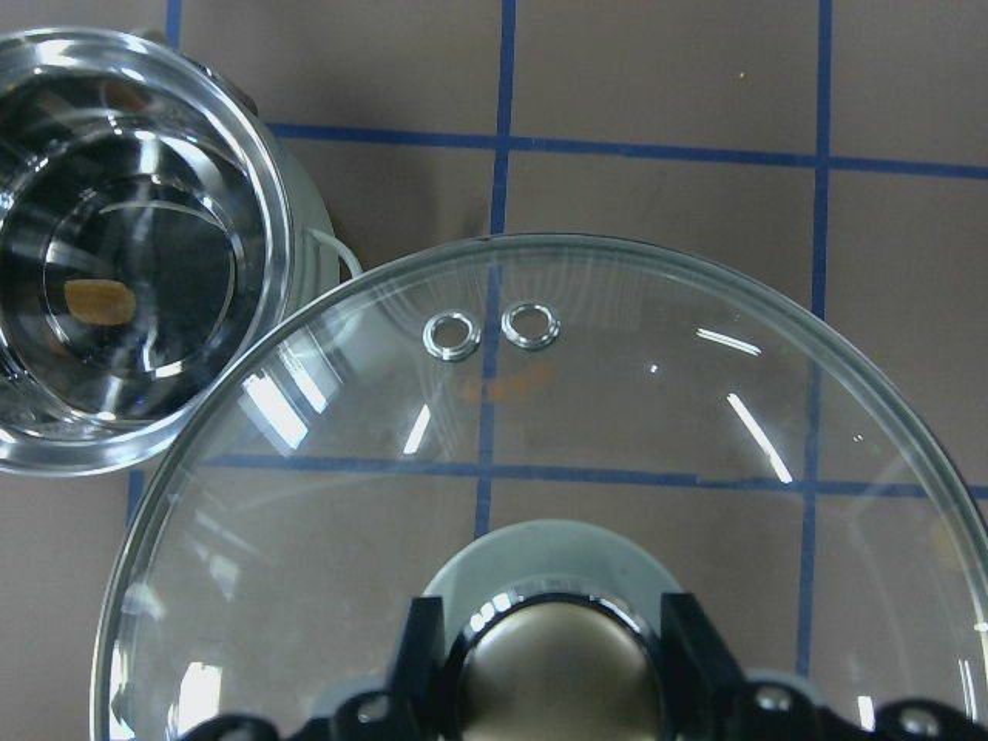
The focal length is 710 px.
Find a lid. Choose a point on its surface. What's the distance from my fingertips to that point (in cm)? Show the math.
Where the fingertips would meet: pixel (551, 634), depth ≈ 16.0 cm
Lid: pixel (249, 541), depth ≈ 22.6 cm
Ahead = object depth - fingertip depth = 22.6 - 16.0 = 6.6 cm
Right of the fingertips ≈ -9.1 cm
Down from the fingertips ≈ -0.4 cm
Straight-line distance = √(ahead² + right² + down²) = √(6.6² + (-9.1)² + (-0.4)²) = 11.2 cm
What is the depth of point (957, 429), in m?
0.519
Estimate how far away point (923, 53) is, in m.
0.524
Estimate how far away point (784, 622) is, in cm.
47.9
